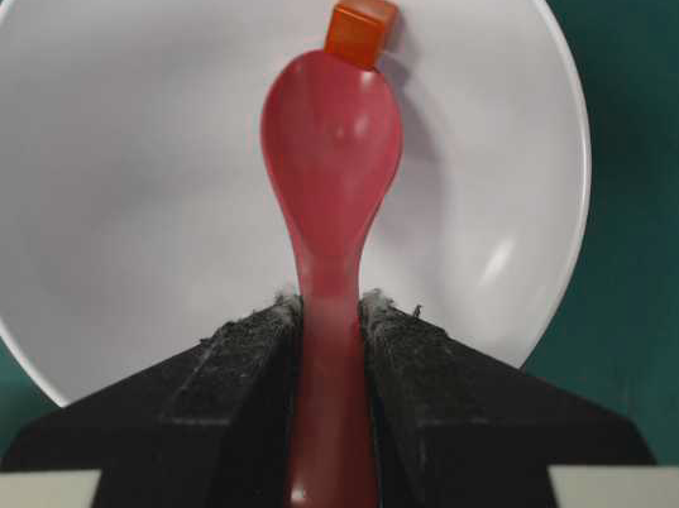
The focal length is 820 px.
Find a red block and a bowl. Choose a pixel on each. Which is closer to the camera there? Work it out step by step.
Red block: at (363, 29), depth: about 21.4 cm
Bowl: at (130, 200), depth: about 24.2 cm
Depths: 21.4 < 24.2
Answer: red block
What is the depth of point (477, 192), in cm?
23.0
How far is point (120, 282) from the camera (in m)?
0.23
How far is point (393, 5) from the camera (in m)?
0.22
